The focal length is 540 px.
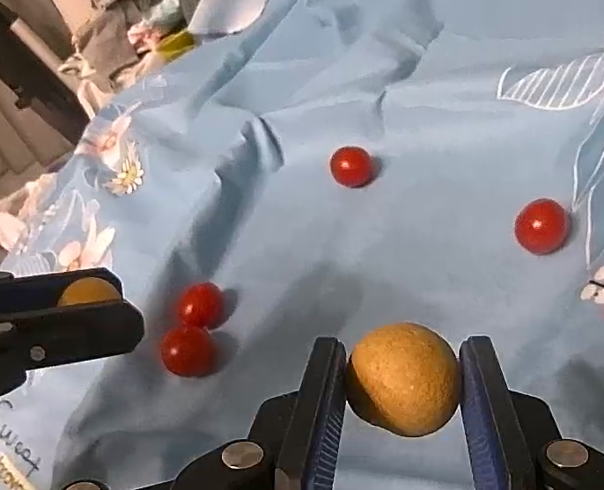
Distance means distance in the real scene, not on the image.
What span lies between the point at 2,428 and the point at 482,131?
40.1 cm

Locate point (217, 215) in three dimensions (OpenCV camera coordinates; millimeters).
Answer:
(-59, -20, 374)

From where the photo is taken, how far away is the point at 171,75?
2.154ft

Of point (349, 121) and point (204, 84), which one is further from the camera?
point (204, 84)

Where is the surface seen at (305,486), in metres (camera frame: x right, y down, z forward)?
(-0.001, 0.036, 0.076)

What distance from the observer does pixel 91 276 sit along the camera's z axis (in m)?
0.190

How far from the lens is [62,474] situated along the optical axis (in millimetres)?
259

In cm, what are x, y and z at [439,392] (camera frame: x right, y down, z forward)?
(2.8, 3.1, 10.6)

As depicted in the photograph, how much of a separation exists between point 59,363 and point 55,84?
1.448m

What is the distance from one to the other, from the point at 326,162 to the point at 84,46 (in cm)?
61.3

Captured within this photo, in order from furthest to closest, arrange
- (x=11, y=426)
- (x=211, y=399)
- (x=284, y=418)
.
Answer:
(x=11, y=426)
(x=211, y=399)
(x=284, y=418)

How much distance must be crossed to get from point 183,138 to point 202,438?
31.2 cm

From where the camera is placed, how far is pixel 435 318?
25.8 cm

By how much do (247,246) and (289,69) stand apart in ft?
0.777

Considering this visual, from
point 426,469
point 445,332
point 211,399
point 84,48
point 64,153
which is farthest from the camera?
point 64,153

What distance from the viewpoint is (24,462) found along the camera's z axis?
1.033 feet

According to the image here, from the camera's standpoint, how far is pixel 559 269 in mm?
238

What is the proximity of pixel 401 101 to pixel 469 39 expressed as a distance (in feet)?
0.387

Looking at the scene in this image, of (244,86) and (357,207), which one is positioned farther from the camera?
(244,86)

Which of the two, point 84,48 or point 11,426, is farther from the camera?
point 84,48

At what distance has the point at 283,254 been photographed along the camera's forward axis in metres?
0.345

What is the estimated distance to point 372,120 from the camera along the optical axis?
36.9cm

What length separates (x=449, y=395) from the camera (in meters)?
0.108
